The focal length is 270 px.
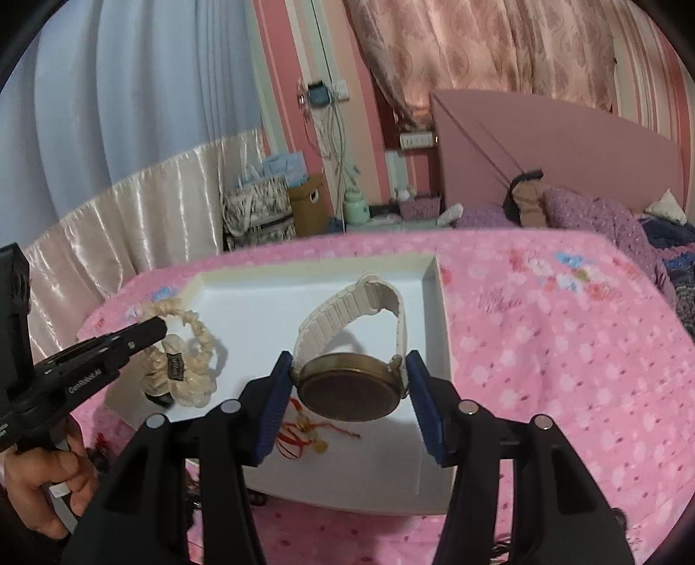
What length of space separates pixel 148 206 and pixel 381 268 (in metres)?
0.654

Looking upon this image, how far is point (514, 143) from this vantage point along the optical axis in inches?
33.31

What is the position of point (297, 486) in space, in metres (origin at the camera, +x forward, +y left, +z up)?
(0.142, 0.034, -0.136)

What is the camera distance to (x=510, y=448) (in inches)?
2.29

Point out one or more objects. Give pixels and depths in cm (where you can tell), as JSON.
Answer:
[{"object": "cream strap", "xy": [348, 309], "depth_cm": 14.9}, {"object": "brass-faced watch", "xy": [352, 391], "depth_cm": 9.9}, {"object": "red cord charm", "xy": [304, 435]}, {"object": "pink flowered bedspread", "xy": [565, 348], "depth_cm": 16.8}]

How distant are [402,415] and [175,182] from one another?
0.802 meters

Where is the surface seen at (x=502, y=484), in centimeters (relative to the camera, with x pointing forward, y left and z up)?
(11.3, -9.9, -12.7)

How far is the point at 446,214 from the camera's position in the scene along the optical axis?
1.010 meters

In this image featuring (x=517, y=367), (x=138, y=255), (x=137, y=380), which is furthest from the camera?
(x=138, y=255)

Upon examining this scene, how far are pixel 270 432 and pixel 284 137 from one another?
129.0 centimetres

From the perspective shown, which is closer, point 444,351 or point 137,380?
point 444,351

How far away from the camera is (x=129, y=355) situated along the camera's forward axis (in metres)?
0.134

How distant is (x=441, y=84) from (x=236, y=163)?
3.060ft

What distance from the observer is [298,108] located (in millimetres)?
1000

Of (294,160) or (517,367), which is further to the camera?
(294,160)

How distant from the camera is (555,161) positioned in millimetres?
825

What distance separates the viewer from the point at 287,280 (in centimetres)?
32.6

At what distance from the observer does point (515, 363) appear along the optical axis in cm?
18.0
